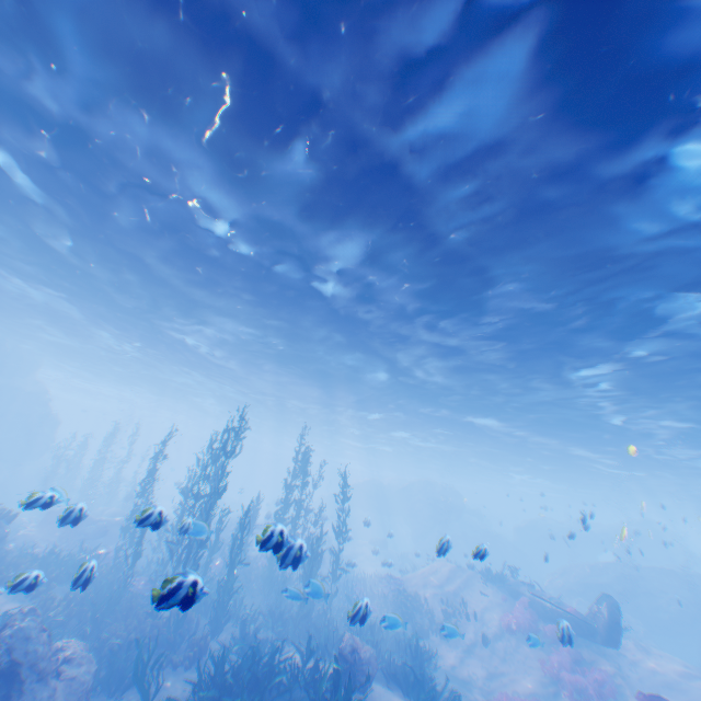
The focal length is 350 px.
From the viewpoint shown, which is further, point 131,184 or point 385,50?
point 131,184

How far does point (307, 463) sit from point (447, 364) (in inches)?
352

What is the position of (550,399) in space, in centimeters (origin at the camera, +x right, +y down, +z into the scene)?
(1065, 260, 1867)

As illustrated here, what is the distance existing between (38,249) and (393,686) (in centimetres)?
2098

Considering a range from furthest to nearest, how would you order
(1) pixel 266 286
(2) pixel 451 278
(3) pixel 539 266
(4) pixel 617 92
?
(1) pixel 266 286 > (2) pixel 451 278 > (3) pixel 539 266 > (4) pixel 617 92

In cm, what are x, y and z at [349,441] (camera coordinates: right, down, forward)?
(-7, 1220, 4675)

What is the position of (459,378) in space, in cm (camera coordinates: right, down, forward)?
(575, 147, 1850)

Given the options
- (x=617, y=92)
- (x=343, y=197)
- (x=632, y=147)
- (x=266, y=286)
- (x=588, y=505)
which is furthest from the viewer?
(x=588, y=505)

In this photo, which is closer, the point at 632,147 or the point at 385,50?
the point at 385,50

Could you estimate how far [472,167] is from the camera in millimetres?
7449

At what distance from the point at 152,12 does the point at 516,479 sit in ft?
179

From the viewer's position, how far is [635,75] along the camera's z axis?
550cm

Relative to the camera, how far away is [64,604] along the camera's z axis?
1243 centimetres

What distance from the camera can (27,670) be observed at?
7.27 metres

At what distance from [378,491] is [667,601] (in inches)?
1079

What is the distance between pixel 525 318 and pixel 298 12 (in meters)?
10.5

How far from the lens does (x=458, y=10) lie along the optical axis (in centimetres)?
521

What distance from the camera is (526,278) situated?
10336 millimetres

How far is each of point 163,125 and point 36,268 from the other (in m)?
13.5

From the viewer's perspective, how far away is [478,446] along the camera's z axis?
33.2m

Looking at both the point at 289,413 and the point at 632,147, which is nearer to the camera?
the point at 632,147

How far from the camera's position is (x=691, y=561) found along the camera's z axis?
37.7m

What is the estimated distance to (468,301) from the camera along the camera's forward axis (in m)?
12.0
